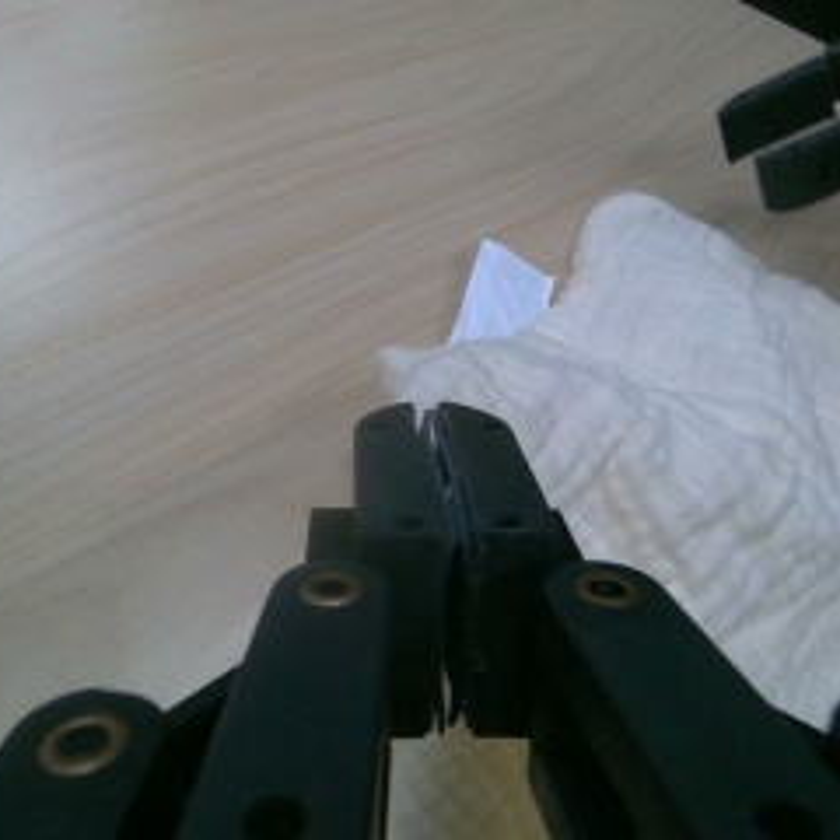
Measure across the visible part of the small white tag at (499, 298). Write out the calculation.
Actual size ≈ 2.6 cm
Edges: (468, 289), (541, 312)
Apparent size = √((541 − 468)² + (312 − 289)²) = 77 px
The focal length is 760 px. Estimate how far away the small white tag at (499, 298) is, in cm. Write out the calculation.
Depth = focal length × actual size / apparent size = 760 × 2.6 / 77 = 25.7 cm
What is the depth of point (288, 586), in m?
0.073
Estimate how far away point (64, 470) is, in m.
0.184
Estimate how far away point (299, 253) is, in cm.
25.3
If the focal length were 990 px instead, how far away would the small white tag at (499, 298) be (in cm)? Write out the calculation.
Depth = focal length × actual size / apparent size = 990 × 2.6 / 77 = 33.4 cm
